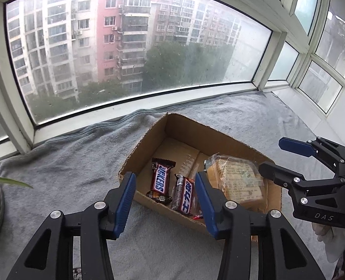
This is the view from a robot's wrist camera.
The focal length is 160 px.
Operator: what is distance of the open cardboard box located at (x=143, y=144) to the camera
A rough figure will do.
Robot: approx. 10 in
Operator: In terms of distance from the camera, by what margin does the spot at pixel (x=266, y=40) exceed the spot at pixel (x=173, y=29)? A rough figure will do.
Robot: approx. 7 in
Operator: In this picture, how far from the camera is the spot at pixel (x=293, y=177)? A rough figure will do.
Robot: approx. 4 in
